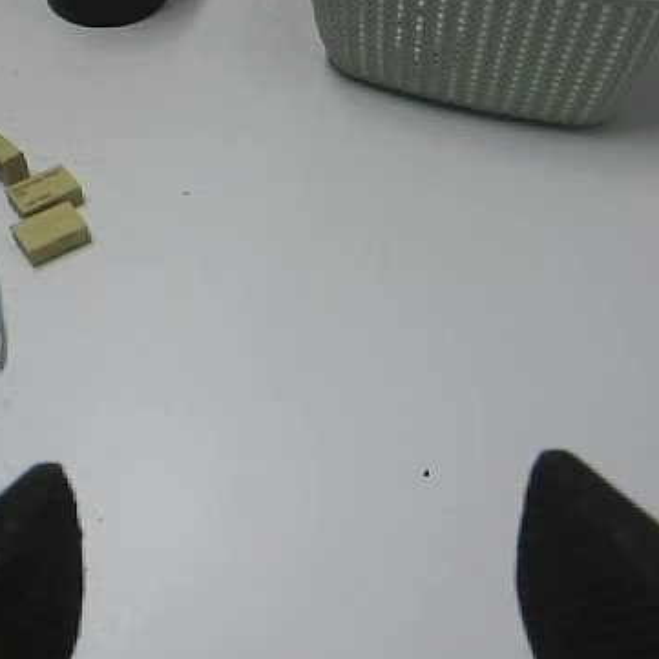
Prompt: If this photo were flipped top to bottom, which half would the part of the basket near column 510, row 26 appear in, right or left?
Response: right

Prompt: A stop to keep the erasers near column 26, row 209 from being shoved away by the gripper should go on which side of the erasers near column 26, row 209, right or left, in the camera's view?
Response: left

